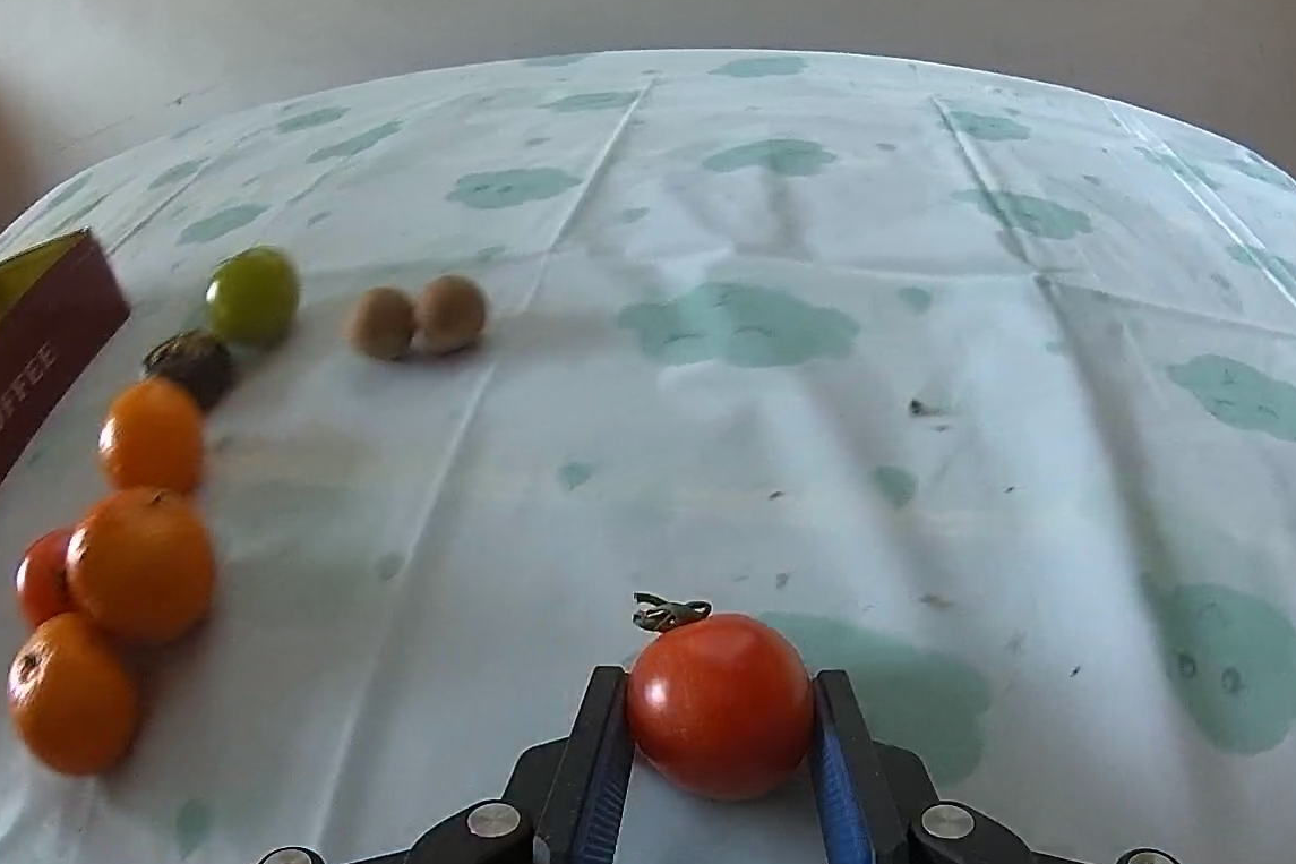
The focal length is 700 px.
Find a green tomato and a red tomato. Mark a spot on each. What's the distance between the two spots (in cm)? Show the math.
Green tomato: at (250, 299), depth ~ 18.8 cm
Red tomato: at (722, 692), depth ~ 9.9 cm
Difference across the image ~ 18.4 cm
Depth difference = 18.8 - 9.9 = 8.9 cm
Total distance = sqrt(difference across the image**2 + depth difference**2) = sqrt(18.4**2 + 8.9**2) = 20.4 cm
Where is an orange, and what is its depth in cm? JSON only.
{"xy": [137, 554], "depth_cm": 11.2}
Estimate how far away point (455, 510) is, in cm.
15.7
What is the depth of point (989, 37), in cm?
68.0
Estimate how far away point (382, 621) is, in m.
0.137
